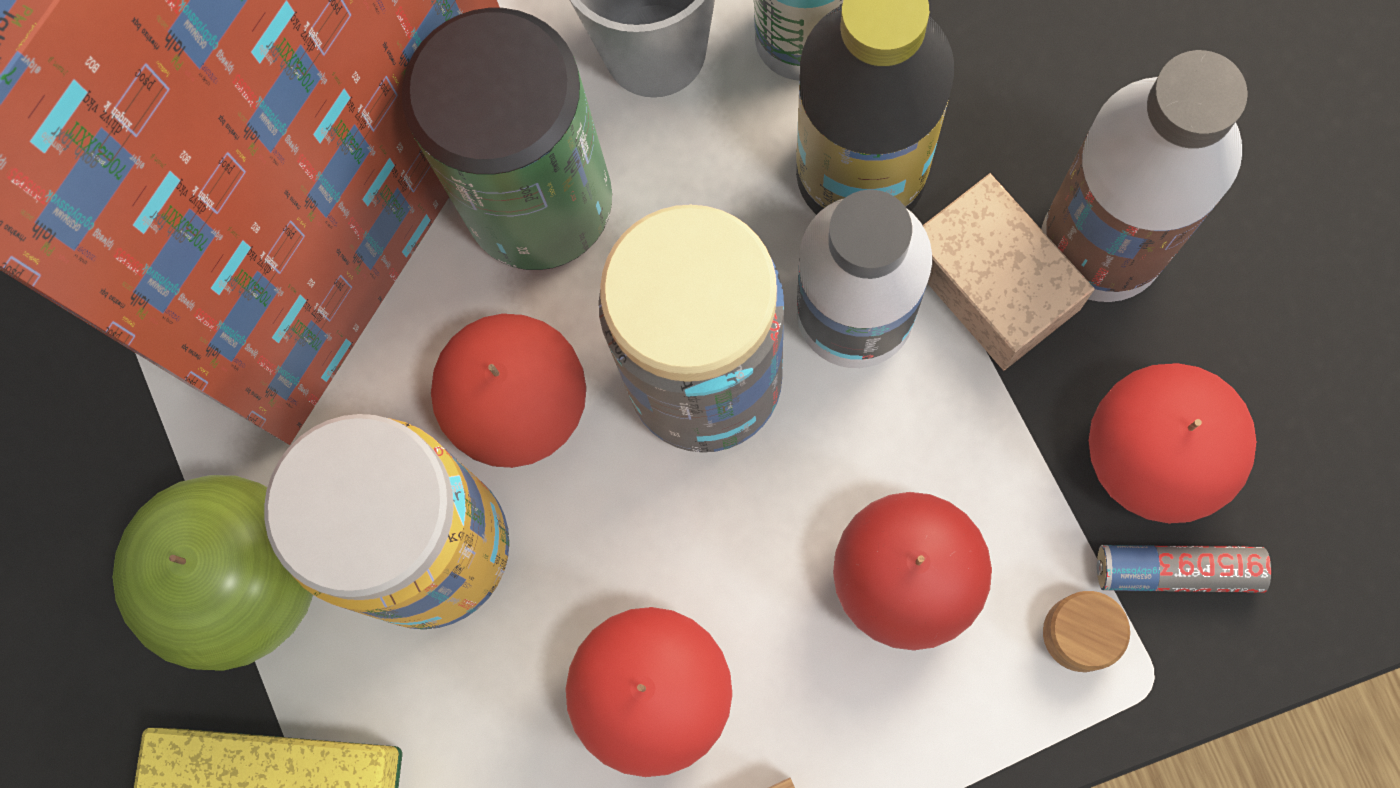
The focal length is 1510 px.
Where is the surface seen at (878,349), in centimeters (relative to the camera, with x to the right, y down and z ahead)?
(7.3, -1.8, 61.8)

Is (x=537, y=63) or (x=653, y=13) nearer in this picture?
(x=537, y=63)

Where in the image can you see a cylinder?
[1086,631]

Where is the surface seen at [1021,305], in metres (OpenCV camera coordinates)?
(0.131, -0.036, 0.614)

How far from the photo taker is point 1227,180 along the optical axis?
539 millimetres

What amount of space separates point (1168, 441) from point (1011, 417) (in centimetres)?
7.9

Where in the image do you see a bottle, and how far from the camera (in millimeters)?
(861, 278), 557 millimeters

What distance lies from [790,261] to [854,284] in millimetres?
100

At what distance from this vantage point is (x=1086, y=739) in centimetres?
60.5

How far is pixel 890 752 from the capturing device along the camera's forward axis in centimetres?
60.8

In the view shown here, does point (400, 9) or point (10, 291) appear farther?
point (10, 291)

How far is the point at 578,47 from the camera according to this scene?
68.5 cm

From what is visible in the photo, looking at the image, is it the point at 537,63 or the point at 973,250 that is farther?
the point at 973,250

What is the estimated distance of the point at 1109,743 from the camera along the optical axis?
0.605 metres

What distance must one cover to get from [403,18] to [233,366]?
14.3cm

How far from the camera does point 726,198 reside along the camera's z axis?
2.181 feet

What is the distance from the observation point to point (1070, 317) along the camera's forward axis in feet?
2.110

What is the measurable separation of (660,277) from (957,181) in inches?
7.88

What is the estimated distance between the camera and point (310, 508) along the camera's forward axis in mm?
521
